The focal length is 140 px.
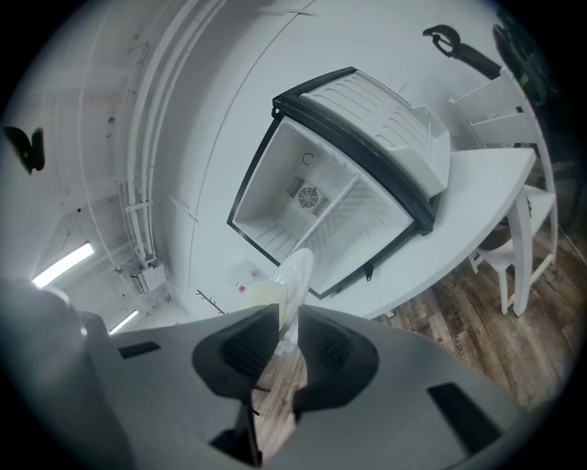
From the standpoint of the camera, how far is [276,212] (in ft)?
2.065

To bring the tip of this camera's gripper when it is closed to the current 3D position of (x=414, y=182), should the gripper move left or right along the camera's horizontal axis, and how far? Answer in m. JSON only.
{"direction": "right", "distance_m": 0.270}

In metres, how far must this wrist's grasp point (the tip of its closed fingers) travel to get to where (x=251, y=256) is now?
1.383

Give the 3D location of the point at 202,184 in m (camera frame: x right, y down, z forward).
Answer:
(-0.919, -0.533, 1.283)

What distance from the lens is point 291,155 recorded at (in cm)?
45.1

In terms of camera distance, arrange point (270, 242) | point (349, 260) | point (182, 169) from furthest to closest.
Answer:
point (182, 169)
point (270, 242)
point (349, 260)

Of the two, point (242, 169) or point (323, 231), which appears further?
point (242, 169)

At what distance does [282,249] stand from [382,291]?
349mm

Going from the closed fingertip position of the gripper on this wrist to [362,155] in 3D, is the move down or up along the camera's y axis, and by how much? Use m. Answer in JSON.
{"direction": "up", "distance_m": 0.216}

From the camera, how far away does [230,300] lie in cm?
198.3

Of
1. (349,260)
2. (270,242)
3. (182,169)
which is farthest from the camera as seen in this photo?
(182,169)

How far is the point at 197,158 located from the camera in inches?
46.14

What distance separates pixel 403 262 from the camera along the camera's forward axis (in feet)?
0.923

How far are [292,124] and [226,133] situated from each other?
1073 millimetres

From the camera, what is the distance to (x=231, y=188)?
1.184 metres

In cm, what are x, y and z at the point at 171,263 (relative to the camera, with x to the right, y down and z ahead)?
(-249.0, 60.6, 237.5)

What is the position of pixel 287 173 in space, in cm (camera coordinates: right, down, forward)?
(-0.6, -25.0, 53.8)

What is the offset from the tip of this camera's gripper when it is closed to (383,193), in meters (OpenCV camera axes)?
(0.231, -0.152, 0.177)

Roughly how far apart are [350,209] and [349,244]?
0.453 ft

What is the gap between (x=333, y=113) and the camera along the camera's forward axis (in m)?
0.224

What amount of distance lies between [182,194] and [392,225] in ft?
6.651

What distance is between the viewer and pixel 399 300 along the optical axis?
23.0 cm

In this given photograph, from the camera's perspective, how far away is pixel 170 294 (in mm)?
3355

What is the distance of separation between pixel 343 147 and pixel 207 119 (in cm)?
145.5

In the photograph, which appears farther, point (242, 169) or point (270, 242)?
point (242, 169)

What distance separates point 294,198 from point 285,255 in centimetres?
24.3
